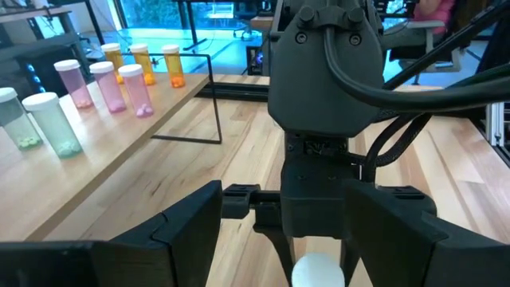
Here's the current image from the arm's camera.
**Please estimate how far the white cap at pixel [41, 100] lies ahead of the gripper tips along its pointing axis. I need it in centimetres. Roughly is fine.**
About 14 cm.

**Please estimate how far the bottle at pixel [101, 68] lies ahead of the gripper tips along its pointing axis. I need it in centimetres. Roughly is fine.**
About 23 cm.

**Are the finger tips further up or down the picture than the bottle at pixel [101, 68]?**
Down.

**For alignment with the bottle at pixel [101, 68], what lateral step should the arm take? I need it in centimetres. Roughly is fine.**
Left 20 cm.

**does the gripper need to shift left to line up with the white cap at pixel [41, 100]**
Yes.

